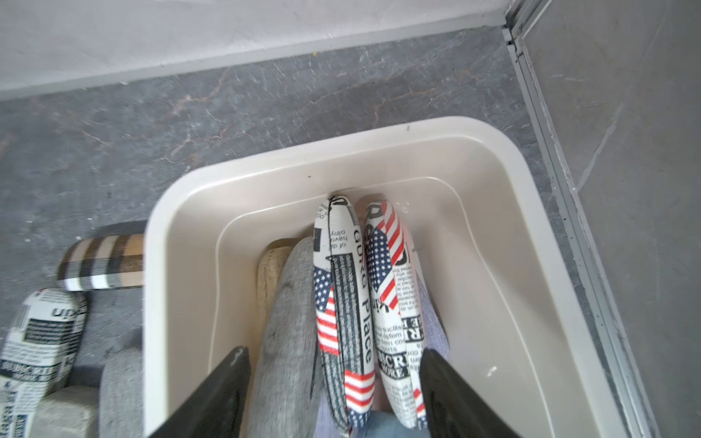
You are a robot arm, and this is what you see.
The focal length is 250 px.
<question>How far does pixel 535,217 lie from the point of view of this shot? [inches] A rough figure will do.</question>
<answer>~5 in.</answer>
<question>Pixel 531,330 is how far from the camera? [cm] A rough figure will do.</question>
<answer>~15 cm.</answer>
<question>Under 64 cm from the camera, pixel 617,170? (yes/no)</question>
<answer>Yes.</answer>
